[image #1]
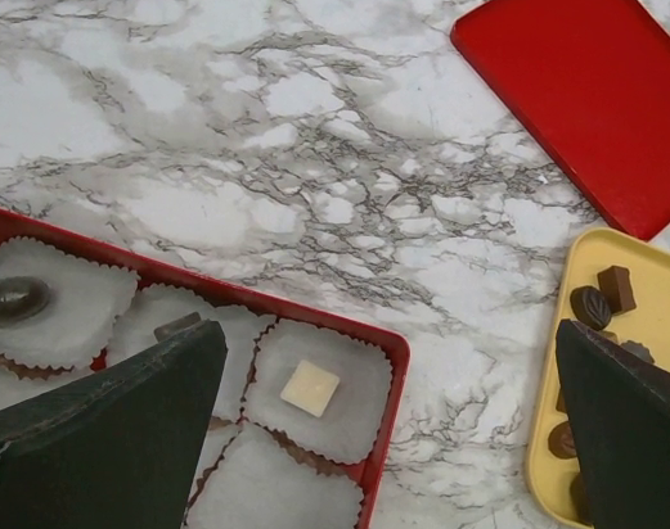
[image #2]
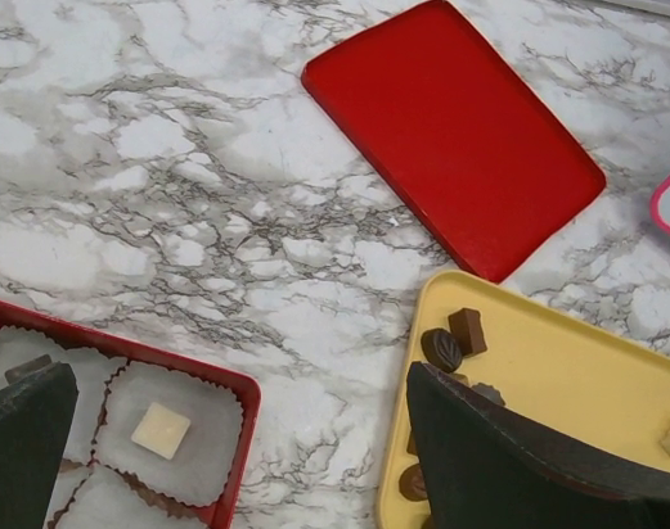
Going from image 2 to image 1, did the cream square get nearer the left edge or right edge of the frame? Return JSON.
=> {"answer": "right edge"}
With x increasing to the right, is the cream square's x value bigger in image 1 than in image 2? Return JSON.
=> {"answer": "yes"}
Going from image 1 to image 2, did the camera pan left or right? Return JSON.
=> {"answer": "right"}
